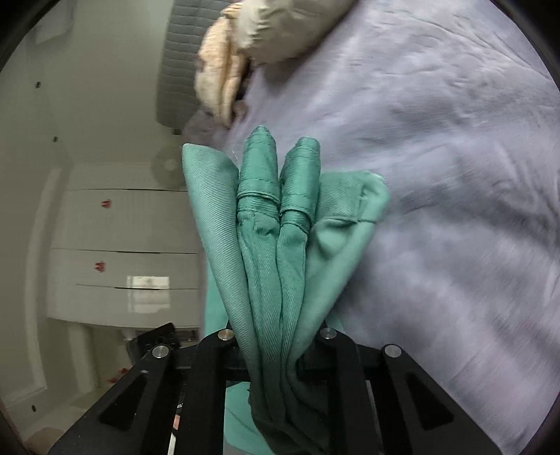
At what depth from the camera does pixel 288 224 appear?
0.094 m

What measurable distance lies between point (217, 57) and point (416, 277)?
2.248ft

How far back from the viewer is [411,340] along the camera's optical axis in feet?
0.321

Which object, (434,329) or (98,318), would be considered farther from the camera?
(98,318)

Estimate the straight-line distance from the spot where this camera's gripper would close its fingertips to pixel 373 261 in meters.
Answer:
0.068

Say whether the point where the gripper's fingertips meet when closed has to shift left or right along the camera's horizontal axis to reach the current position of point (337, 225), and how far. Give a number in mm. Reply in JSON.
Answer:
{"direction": "right", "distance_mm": 27}

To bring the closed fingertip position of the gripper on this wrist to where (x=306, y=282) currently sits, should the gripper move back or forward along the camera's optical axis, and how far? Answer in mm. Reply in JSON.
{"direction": "back", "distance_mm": 37}

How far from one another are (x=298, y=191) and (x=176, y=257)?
6.853 ft

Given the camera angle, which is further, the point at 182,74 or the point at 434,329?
the point at 182,74

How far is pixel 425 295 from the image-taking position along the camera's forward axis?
0.094 meters

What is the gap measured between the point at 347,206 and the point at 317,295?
0.130 feet

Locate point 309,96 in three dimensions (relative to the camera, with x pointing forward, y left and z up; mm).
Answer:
(210, -42, 164)

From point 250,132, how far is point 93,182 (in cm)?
217.3

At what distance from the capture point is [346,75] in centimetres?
14.9

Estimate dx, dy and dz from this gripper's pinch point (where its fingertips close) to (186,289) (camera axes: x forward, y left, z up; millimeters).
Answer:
(1795, 848, -460)

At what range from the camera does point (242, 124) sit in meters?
0.479

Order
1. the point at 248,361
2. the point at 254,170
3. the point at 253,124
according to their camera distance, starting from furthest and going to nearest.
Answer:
the point at 253,124
the point at 254,170
the point at 248,361

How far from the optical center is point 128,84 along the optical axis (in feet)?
3.497

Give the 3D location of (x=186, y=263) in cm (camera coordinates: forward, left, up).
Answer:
(198.9, 85.3, -24.4)

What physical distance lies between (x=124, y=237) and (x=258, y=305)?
214.5 centimetres

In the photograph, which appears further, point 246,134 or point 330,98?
point 246,134

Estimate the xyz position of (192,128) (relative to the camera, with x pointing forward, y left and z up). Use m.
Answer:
(1.311, 0.577, 0.771)

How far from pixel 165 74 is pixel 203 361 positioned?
1735mm

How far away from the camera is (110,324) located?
143.4cm

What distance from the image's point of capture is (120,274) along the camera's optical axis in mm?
1614

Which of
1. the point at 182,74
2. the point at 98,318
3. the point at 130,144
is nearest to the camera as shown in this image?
the point at 182,74

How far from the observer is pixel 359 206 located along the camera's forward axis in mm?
85
